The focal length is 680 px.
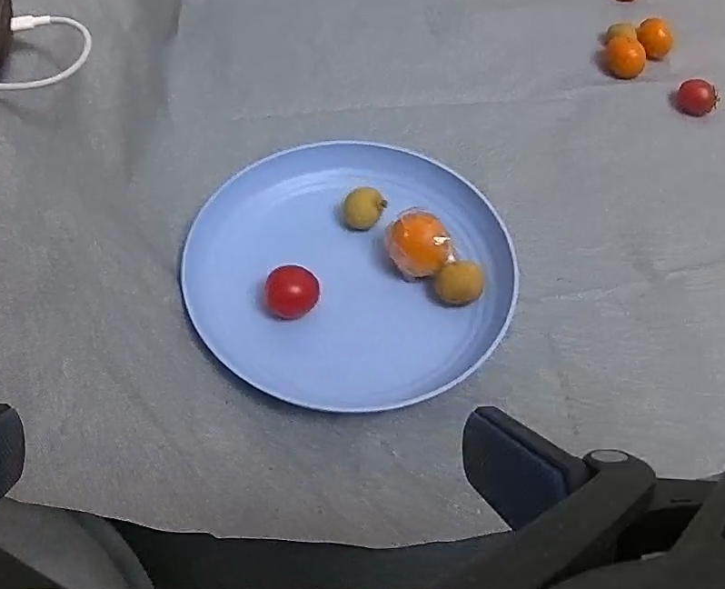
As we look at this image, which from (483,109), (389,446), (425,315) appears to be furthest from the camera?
(483,109)

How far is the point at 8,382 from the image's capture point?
0.260m

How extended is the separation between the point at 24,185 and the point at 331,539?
0.778ft

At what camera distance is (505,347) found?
1.308 feet

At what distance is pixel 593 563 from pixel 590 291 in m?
0.366

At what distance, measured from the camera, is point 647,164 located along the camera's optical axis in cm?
49.0

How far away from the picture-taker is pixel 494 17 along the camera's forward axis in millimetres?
591

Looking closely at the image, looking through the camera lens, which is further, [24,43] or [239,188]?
[239,188]

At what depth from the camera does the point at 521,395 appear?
0.381 metres

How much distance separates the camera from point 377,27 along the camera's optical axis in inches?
22.83

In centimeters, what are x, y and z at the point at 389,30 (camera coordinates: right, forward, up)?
(2.9, 57.8, 23.5)

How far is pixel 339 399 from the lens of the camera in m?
0.366

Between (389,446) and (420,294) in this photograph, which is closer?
(389,446)

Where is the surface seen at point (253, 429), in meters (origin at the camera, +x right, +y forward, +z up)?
(-0.056, 0.348, -0.071)

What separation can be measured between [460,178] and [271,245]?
0.130m

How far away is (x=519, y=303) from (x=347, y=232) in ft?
0.389

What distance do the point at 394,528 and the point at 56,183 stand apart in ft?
0.833

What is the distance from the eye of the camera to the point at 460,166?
485 millimetres

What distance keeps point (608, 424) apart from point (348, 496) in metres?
0.155

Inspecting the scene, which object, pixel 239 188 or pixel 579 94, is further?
pixel 579 94

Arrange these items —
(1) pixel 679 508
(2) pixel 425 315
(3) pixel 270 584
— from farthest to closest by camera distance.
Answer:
(2) pixel 425 315 → (3) pixel 270 584 → (1) pixel 679 508

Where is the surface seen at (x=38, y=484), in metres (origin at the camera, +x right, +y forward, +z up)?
(-0.132, 0.253, -0.082)

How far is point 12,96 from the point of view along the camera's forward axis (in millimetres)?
314
